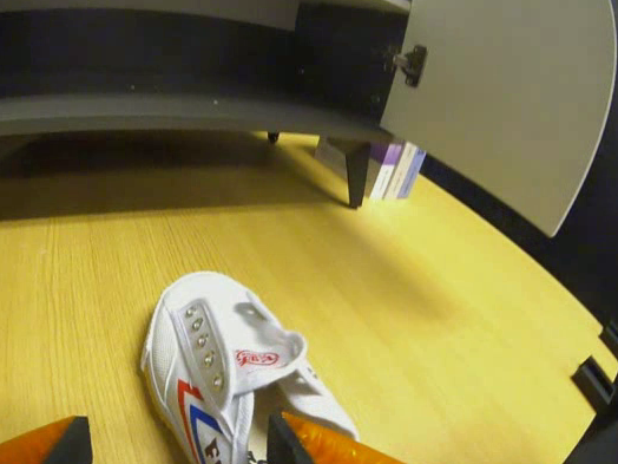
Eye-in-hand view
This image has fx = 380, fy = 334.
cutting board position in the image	no cutting board in view
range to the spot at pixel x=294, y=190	51.6 cm
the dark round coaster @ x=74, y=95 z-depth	dark round coaster not found
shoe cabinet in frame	Y
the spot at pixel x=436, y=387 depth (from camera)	28.2 cm
